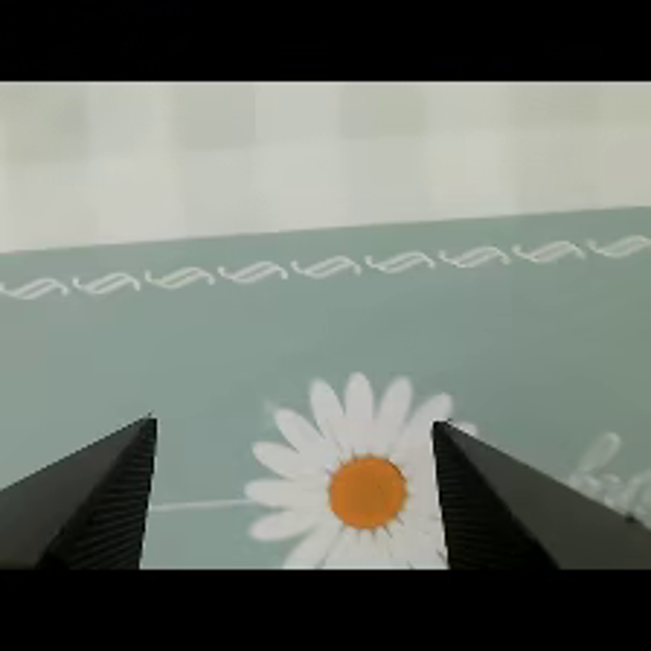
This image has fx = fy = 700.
range to the surface at (114, 341) (m): 0.338
distance between the surface at (300, 361) and the surface at (242, 533) (m): 0.091
viewer distance to the surface at (300, 361) (m): 0.339
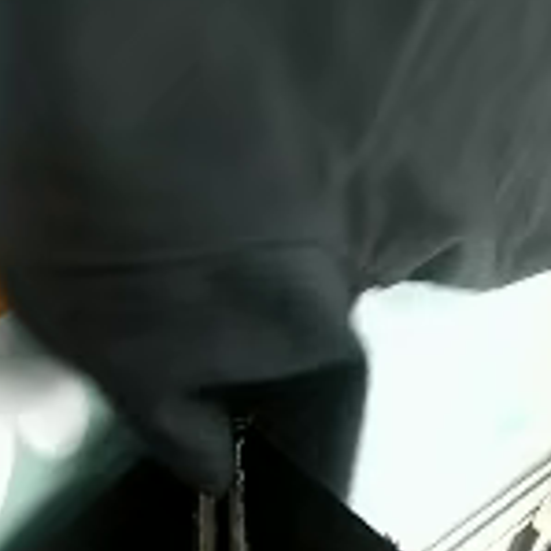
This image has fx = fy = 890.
range to the surface at (53, 57) (m): 0.139
distance between the surface at (1, 101) and the surface at (72, 46) (m): 0.014
viewer distance to the surface at (57, 334) (m): 0.167
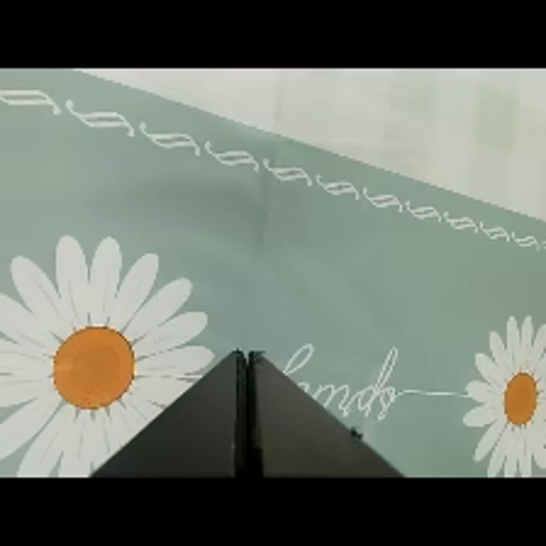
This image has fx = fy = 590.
range to the surface at (379, 432) (m): 0.363
distance between the surface at (527, 237) and the surface at (247, 130) (m): 0.244
viewer distance to the surface at (527, 237) (m): 0.433
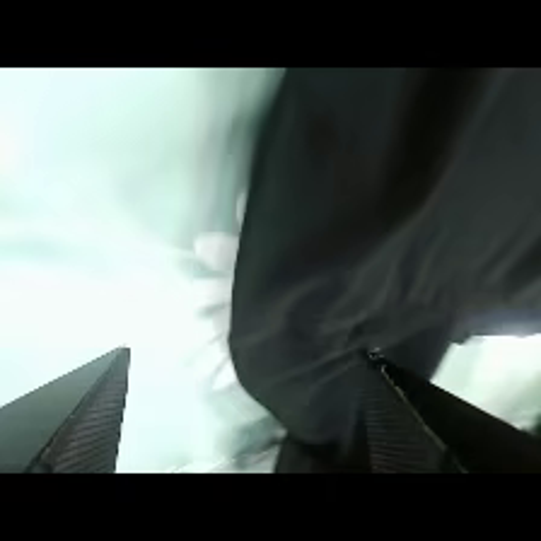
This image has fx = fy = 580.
range to the surface at (177, 90) (m): 0.164
distance between the surface at (117, 196) and the surface at (76, 172) (m): 0.016
viewer distance to the surface at (76, 172) (m): 0.161
